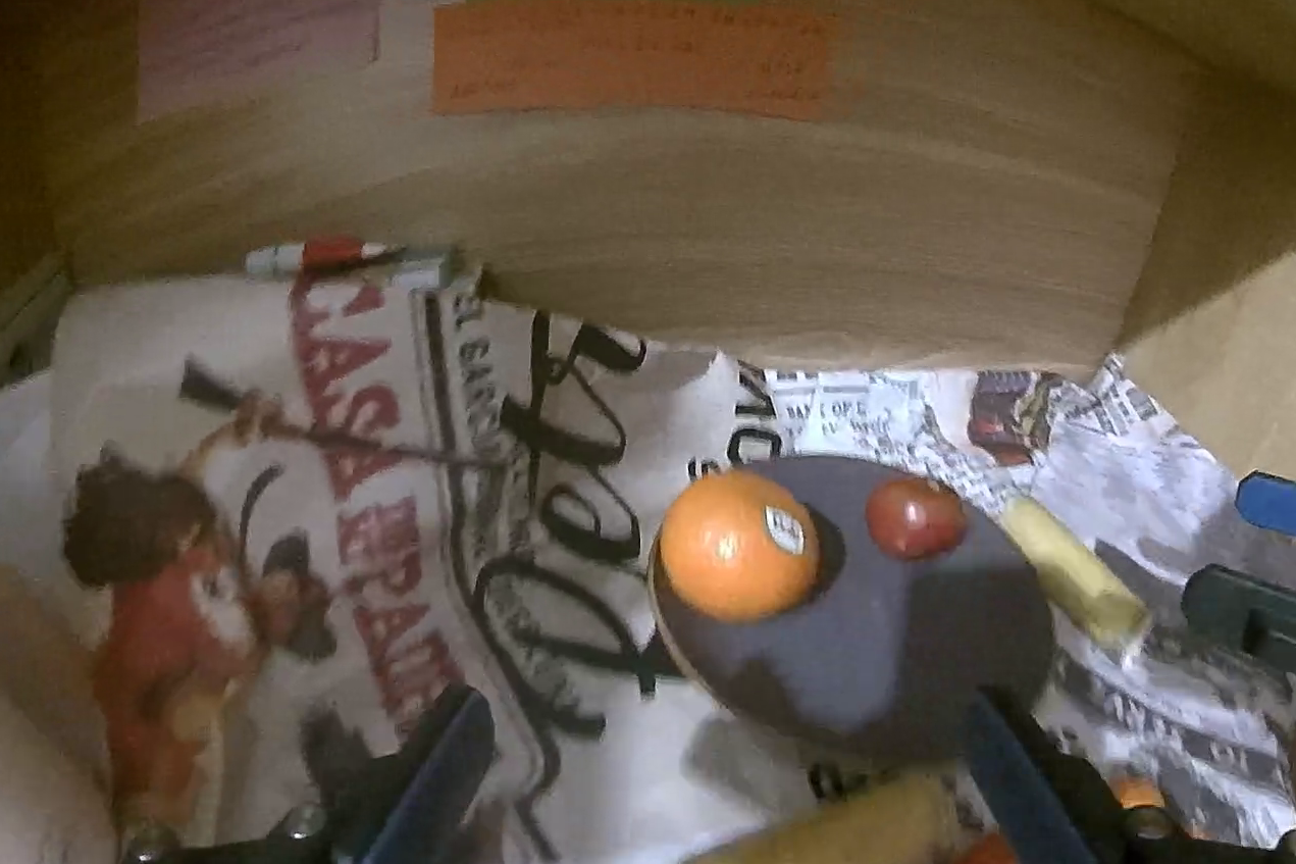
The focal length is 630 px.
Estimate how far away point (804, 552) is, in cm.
25.2
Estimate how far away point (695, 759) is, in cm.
23.2
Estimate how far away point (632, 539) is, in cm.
32.1
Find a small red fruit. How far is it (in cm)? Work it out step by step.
Position in the image: (912, 516)
Edge pixels: (905, 476), (924, 556)
Apparent span = √((924 - 905)² + (556 - 476)²) = 82 px
Physical span ≈ 4.1 cm
Depth = focal length · physical span / apparent span = 630 · 4.1 / 82 = 31.5 cm
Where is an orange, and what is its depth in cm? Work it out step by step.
Position in the image: (736, 539)
Edge pixels: (659, 560), (815, 532)
Apparent span = √((815 - 659)² + (560 - 532)²) = 158 px
Physical span ≈ 6.5 cm
Depth = focal length · physical span / apparent span = 630 · 6.5 / 158 = 25.9 cm
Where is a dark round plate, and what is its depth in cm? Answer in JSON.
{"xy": [872, 672], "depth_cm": 26.5}
